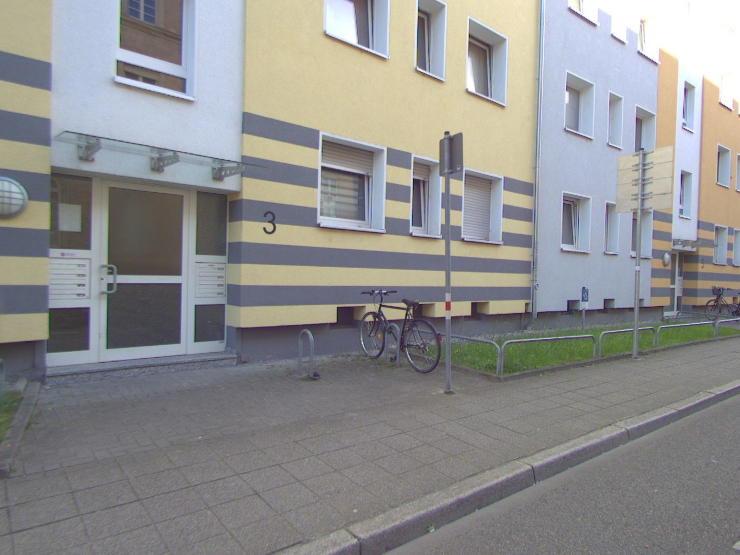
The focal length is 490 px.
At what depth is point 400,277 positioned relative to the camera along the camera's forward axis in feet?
27.5

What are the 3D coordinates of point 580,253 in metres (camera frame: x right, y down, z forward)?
(5.21, -0.59, 11.86)

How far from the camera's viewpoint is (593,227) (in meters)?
12.2

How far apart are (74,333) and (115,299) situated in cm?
56

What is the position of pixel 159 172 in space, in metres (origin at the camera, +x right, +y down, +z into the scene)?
(-2.51, -1.21, 6.02)

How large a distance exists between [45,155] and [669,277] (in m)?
15.7

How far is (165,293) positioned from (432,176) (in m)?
5.05

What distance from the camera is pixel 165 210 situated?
8.03 m

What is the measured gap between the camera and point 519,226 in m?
10.5

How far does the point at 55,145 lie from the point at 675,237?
1608cm

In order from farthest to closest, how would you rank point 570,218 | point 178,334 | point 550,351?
point 570,218 → point 550,351 → point 178,334

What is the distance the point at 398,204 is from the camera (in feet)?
27.2

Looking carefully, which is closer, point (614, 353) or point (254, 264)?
point (254, 264)

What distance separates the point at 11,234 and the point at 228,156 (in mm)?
2492

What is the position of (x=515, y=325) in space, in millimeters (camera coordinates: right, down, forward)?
(3217, 1027, 10704)

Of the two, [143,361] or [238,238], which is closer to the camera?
[143,361]

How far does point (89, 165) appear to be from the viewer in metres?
5.58

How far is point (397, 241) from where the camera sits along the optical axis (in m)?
8.34

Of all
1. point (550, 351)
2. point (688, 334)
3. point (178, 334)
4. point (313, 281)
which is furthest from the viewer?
point (688, 334)

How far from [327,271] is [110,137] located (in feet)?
10.6

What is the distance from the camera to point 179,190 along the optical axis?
6546 mm

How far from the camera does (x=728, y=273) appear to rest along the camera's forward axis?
17423mm

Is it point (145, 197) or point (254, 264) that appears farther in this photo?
point (145, 197)
